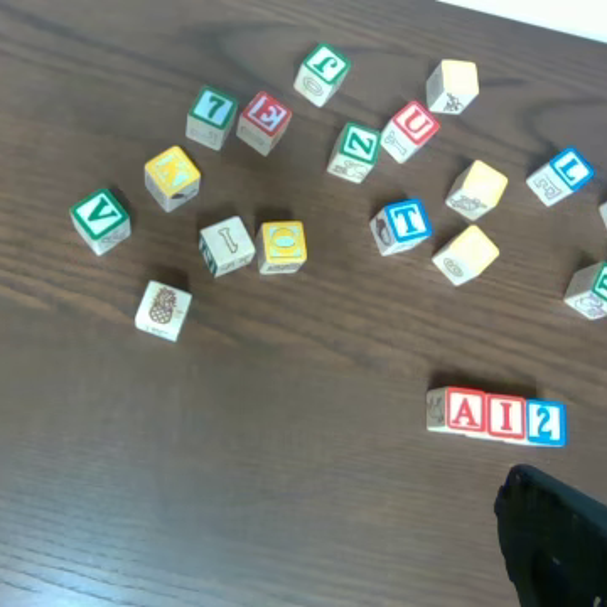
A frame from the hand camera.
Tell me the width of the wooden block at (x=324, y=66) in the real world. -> Probably around 3.3 centimetres.
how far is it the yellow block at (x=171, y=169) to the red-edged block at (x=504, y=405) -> Straight line: 28.9 centimetres.
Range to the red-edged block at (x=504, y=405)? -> Its depth is about 38.2 centimetres.
